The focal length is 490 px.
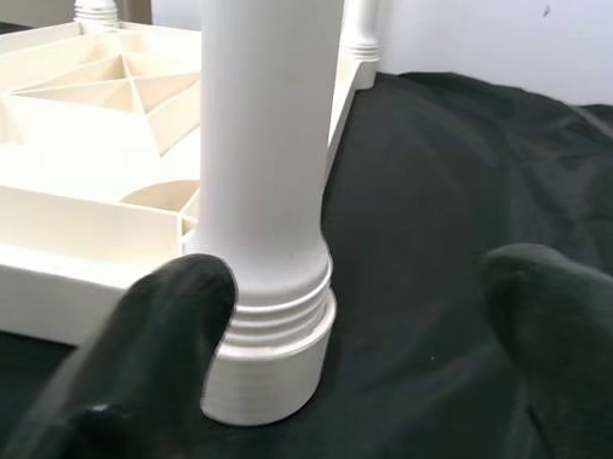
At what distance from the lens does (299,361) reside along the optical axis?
173 millimetres

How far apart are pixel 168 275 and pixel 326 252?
0.097 meters

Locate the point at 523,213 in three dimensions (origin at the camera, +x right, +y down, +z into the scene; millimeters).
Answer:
(153, -11, 339)

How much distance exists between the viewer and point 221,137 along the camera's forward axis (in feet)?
0.462

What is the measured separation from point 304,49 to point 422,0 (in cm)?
52.6

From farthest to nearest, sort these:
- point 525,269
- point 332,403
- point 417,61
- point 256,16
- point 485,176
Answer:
1. point 417,61
2. point 485,176
3. point 332,403
4. point 256,16
5. point 525,269

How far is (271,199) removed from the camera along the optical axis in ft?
0.481

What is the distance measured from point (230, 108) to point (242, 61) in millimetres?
13

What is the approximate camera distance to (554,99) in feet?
1.933

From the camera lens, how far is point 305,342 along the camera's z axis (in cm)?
17.1

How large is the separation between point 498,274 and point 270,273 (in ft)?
0.261

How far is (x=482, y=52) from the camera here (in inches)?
23.33

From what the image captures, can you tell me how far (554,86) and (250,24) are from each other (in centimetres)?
57.8

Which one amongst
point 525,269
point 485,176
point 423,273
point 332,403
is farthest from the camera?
point 485,176

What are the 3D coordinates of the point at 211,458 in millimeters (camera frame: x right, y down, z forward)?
(-33, 80, 171)

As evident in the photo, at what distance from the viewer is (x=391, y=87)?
2.075 feet

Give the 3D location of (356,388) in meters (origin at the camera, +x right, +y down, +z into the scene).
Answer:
(0.021, 0.067, 0.207)

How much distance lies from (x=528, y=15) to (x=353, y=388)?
0.543 m

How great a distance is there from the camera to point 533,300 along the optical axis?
0.080 meters

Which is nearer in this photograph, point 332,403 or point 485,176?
point 332,403

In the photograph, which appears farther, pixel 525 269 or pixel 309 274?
pixel 309 274

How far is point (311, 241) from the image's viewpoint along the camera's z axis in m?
0.165

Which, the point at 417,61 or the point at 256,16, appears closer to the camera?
the point at 256,16
